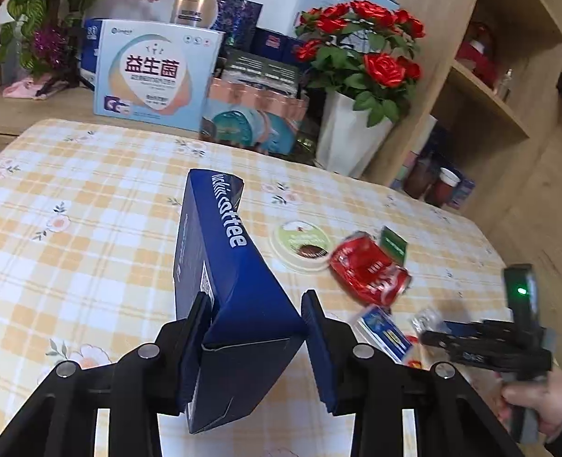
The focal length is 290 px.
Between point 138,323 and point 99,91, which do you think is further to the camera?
point 99,91

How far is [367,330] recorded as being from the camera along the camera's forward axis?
0.27 m

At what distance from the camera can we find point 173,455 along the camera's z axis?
148 millimetres

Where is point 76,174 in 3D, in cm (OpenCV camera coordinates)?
(-29.0, -7.7, 32.5)

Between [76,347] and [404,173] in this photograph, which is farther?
[404,173]

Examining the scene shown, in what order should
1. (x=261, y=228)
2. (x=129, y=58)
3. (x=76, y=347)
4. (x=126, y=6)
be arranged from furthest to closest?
(x=126, y=6) → (x=129, y=58) → (x=261, y=228) → (x=76, y=347)

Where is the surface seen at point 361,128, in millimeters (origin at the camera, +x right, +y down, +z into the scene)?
(174, -211, 566)

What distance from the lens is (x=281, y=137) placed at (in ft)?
1.83

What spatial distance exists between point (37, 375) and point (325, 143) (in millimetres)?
662

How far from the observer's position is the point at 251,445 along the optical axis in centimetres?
17.6

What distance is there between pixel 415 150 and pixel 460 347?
53.1cm

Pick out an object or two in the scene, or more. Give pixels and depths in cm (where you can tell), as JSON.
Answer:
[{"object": "dark blue coffee box", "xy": [219, 250]}, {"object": "round lid", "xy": [300, 241], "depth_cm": 35.9}, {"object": "checked table", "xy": [71, 241], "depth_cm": 24.9}]

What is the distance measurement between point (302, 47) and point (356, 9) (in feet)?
0.55

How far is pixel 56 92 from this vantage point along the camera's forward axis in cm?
56.9

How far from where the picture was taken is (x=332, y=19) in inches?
18.20

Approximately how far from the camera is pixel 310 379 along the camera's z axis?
0.24m

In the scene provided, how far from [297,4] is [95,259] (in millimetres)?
791

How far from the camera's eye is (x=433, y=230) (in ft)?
1.92
